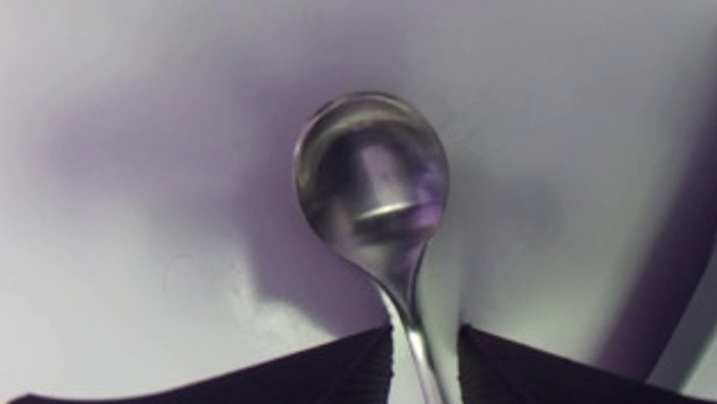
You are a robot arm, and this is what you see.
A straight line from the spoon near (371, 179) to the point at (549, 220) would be 4.2 cm long.
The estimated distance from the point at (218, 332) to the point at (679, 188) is 11.4 cm.
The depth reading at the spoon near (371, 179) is 9.6 cm.
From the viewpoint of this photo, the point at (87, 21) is 9.7 cm away.
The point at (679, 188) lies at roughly 10.7 cm from the camera.
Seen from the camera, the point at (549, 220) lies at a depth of 10.9 cm.
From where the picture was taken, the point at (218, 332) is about 11.4 cm away.
